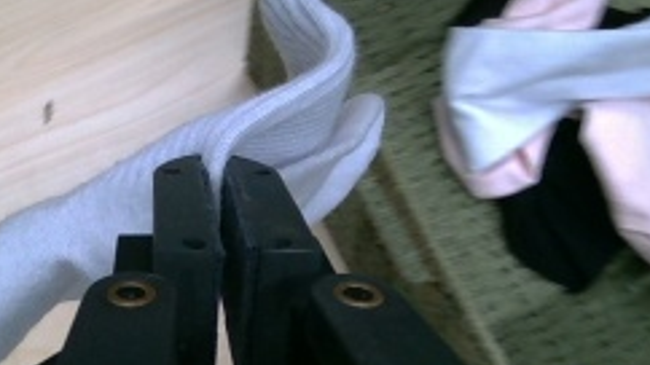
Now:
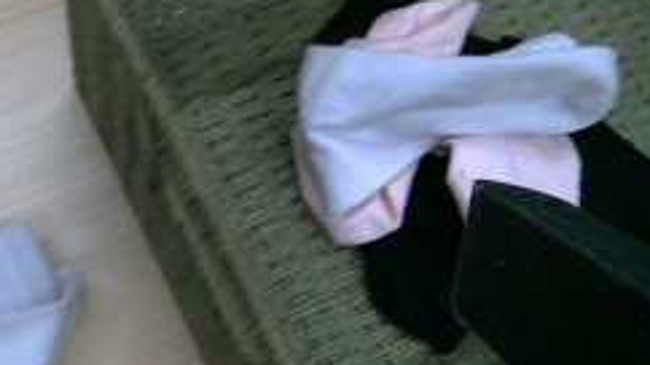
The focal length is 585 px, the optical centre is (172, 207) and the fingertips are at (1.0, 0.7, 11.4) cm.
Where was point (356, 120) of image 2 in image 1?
[496, 90]
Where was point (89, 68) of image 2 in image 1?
[266, 55]
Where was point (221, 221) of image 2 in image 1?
[397, 167]
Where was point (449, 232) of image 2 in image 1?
[583, 185]
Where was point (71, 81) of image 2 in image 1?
[242, 66]
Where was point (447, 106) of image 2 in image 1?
[582, 74]
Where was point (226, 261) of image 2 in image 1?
[400, 200]
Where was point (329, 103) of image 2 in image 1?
[471, 76]
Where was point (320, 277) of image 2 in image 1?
[461, 226]
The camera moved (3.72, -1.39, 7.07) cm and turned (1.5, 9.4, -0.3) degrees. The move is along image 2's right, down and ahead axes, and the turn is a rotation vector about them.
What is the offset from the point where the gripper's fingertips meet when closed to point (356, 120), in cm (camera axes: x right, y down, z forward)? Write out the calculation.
Match in image 1: (496, 90)
Lens distortion: small, but there's too little parallax to triangulate reliably
Depth ~ 27.0 cm
Right of the camera = (x - centre x) * depth / focal length = (356 - 172) * 27.0 / 585 = 8.5 cm
Down from the camera = (y - centre y) * depth / focal length = (120 - 207) * 27.0 / 585 = -4.0 cm
Offset = (right, down, depth) - fingertips = (8.5, -4.0, 27.0) - (1.0, 0.7, 11.4) = (7.5, -4.7, 15.6) cm
If I closed now, would that point be between the fingertips? no
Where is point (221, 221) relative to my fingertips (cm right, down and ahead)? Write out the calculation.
Match in image 1: (397, 167)
Lens distortion: small
With the camera's turn undone = (397, 167) rotated by (-1.5, -9.4, 0.3) degrees = (292, 185)
Disparity in x = 292 - 221 = 71 px
Pixels from centre = 292 - 172 = 120 px
Depth = (focal length * move right - pixels from centre * move ahead) / disparity = (585 * 3.72 - 120 * 7.07) / 71 = (2176.2 - 848.4) / 71 = 1327.8 / 71 = 18.7 cm
Right of the camera = (x - centre x) * depth / focal length = (221 - 172) * 18.7 / 585 = 1.6 cm
Down from the camera = (y - centre y) * depth / focal length = (221 - 207) * 18.7 / 585 = 0.4 cm
Offset = (right, down, depth) - fingertips = (1.6, 0.4, 18.7) - (1.0, 0.7, 11.4) = (0.6, -0.3, 7.3) cm
If I closed now, would that point be between the fingertips? no
